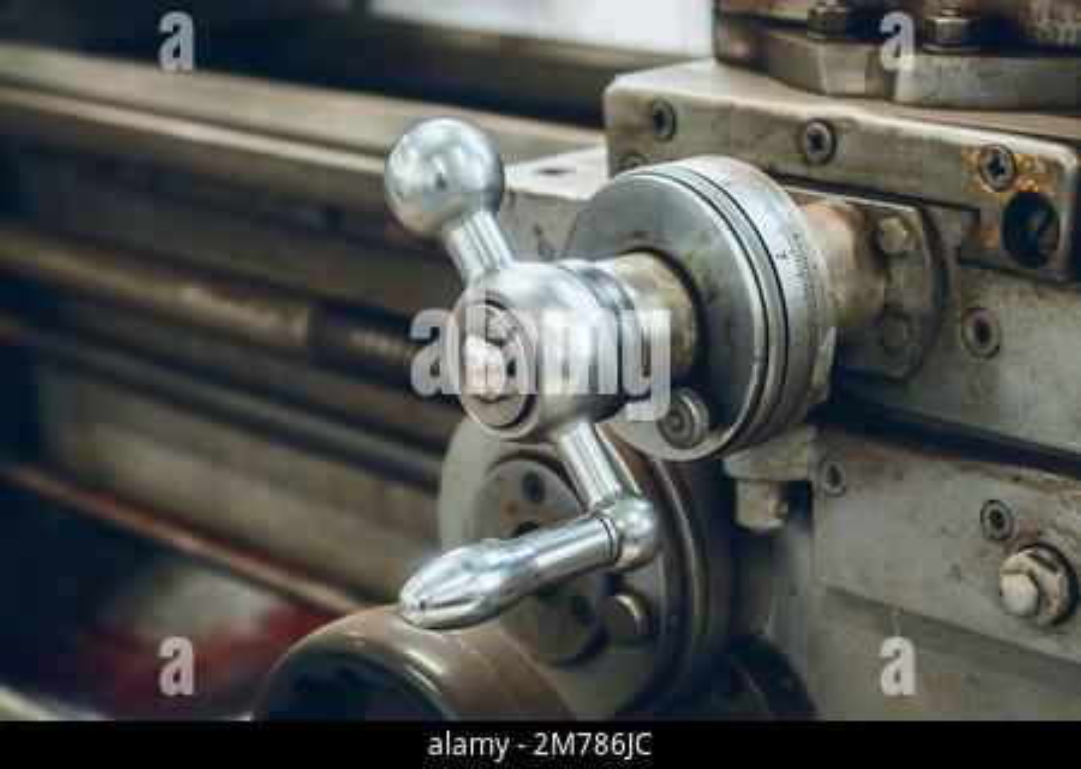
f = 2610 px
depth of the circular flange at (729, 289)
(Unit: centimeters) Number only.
80.8
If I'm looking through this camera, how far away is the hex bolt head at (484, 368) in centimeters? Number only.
77.3
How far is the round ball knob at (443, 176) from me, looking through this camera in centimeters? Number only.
82.3
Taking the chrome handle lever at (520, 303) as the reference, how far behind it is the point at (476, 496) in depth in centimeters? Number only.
17.6
